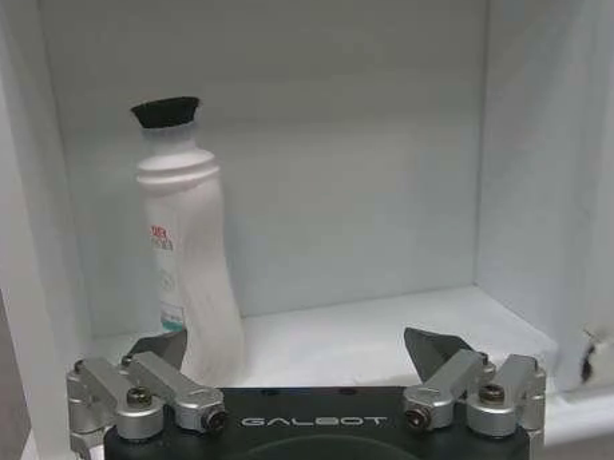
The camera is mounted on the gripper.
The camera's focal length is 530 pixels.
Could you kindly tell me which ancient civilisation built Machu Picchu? Machu Picchu was built by the Inca civilisation.
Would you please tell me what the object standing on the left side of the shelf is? A white bottle
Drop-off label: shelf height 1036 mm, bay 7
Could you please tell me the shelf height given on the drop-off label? 1036 mm
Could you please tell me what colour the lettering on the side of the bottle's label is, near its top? Red
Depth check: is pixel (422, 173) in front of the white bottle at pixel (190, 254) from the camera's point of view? No
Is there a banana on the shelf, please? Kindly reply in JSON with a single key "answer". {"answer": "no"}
